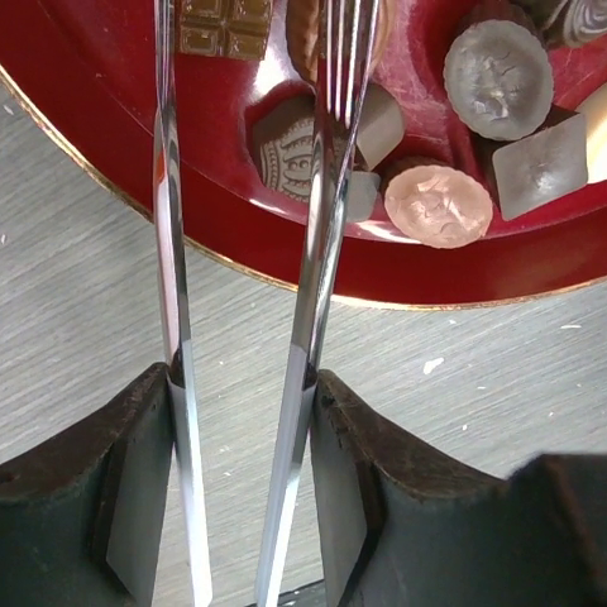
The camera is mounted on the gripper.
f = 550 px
(1) Does a move to the right take the gripper away from the plate at (67,49)?
Solution: yes
(2) In this photo, with respect to the plate at (67,49), does the chocolate at (223,28) appear left or right?
Solution: right
(3) Is it true that advancing the gripper 0.07 m would make its fingertips overshoot the chocolate at (223,28)?
Solution: yes
